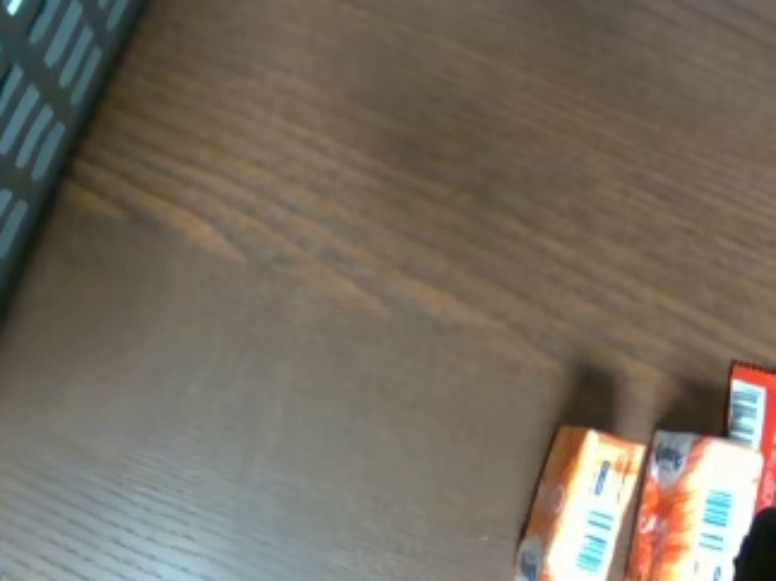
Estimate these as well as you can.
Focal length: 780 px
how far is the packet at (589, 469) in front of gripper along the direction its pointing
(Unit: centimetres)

17.6

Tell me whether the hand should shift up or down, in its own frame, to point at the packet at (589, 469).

down

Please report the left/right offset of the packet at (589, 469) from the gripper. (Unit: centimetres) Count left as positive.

-9.3

